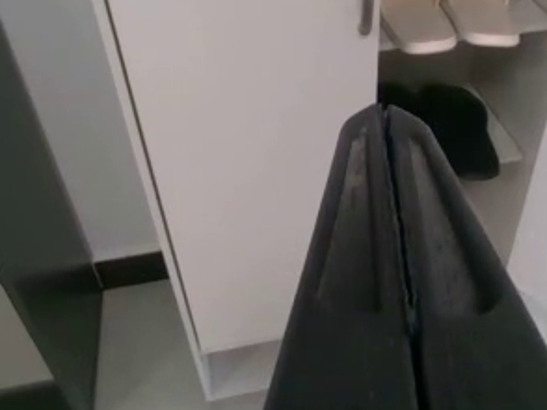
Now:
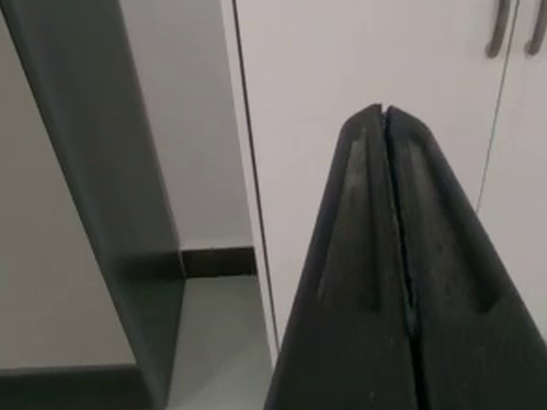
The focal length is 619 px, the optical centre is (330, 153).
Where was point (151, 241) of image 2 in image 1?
[59, 256]
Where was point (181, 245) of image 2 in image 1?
[93, 256]
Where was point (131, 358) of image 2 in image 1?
[48, 375]
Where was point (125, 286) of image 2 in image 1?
[32, 300]
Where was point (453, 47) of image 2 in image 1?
[327, 29]
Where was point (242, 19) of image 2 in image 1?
[115, 16]
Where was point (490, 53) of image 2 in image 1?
[363, 31]
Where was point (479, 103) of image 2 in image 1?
[360, 81]
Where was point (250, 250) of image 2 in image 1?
[160, 254]
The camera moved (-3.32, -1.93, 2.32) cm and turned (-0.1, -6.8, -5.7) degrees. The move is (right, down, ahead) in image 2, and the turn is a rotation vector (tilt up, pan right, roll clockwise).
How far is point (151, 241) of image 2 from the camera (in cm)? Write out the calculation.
Match in image 1: (59, 256)
Lens distortion: small
Corrected for the turn = (59, 256) rotated by (0.1, 6.8, 5.7) degrees = (134, 228)
Disparity in x = 134 - 151 = -17 px
Pixels from centre = 134 - 330 = -196 px
Depth = (focal length · move right - pixels from centre · move ahead) / disparity = (619 · (-3.32) - (-196) · 2.32) / (-17) = (-2055.08 - (-454.72)) / (-17) = -1600.36 / (-17) = 94.1 cm
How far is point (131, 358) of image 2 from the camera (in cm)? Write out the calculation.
Match in image 1: (48, 375)
Lens distortion: small
Corrected for the turn = (48, 375) rotated by (0.1, 6.8, 5.7) degrees = (113, 339)
Disparity in y = 339 - 358 = -19 px
Pixels from centre = 339 - 153 = 186 px
Depth = (focal length · move down - pixels from centre · move ahead) / disparity = (619 · (-1.93) - 186 · 2.32) / (-19) = (-1194.67 - 431.52) / (-19) = -1626.19 / (-19) = 85.6 cm
